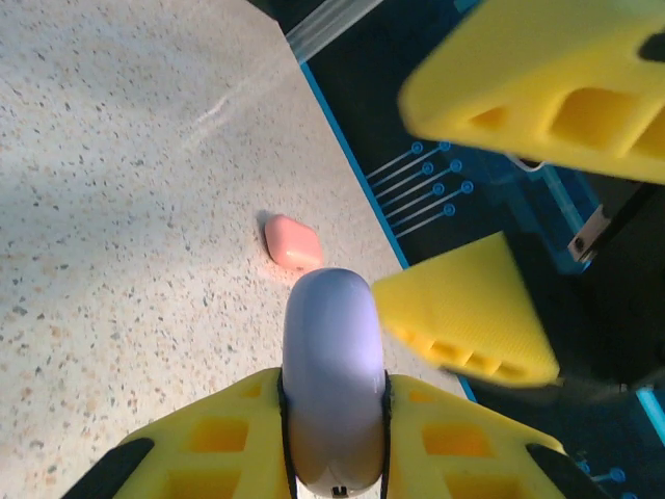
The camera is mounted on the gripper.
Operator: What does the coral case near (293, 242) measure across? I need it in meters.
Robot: 0.06
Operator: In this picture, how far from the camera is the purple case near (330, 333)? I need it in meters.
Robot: 0.08
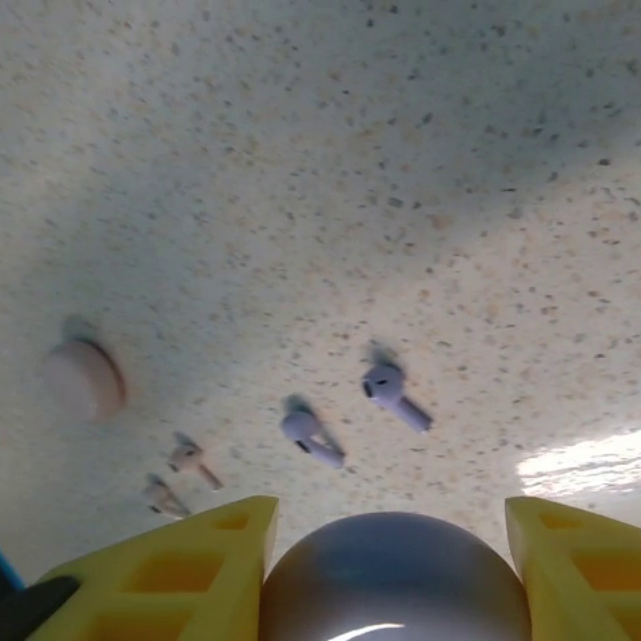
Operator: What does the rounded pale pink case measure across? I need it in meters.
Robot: 0.04
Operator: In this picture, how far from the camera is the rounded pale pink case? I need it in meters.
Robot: 0.28
